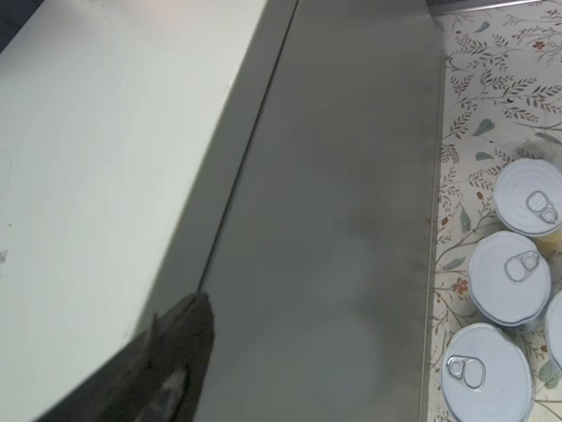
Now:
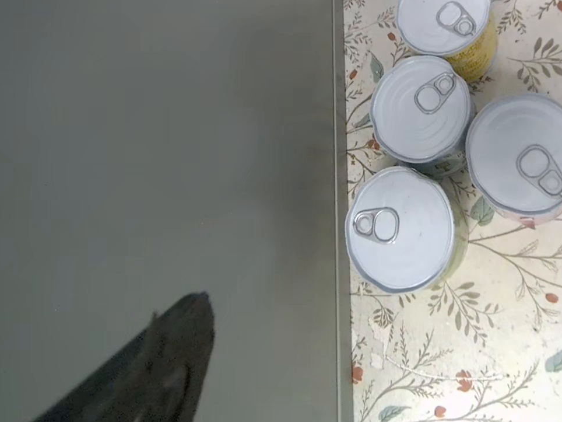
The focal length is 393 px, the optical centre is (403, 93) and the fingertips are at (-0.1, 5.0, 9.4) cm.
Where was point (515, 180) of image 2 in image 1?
out of view
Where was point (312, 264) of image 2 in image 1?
[395, 385]
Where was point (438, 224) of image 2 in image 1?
[518, 384]
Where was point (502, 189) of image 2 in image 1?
out of view
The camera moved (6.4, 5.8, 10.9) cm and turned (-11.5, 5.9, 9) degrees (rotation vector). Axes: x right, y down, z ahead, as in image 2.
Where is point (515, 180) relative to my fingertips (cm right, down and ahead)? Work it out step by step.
In image 1: out of view, so can't triangulate
Estimated depth ≈ 24.7 cm
Right of the camera ≈ 7.0 cm
Down from the camera ≈ 5.1 cm
Offset = (right, down, depth) - fingertips = (7.0, 5.1, 24.7) - (-0.1, 5.0, 9.4) = (7.1, 0.1, 15.3) cm
If I closed now, would that point be between the fingertips? no
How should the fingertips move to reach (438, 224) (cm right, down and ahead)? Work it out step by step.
In image 1: (518, 384)
Lens distortion: small
Corrected for the turn = (518, 384) rotated by (11.5, -5.9, -9) degrees = (498, 256)
Shift in x = 498 - 438 = 60 px
Pixels from centre = 498 - 403 = 95 px
Depth = (focal length · move right - pixels from centre · move ahead) / shift = (393 · 6.4 - 95 · 10.9) / 60 = (2515.2 - 1035.5) / 60 = 1479.7 / 60 = 24.7 cm
Right of the camera ≈ 2.2 cm
Down from the camera ≈ 7.7 cm
Offset = (right, down, depth) - fingertips = (2.2, 7.7, 24.7) - (-0.1, 5.0, 9.4) = (2.3, 2.7, 15.3) cm
If I closed now, would that point be between the fingertips? no
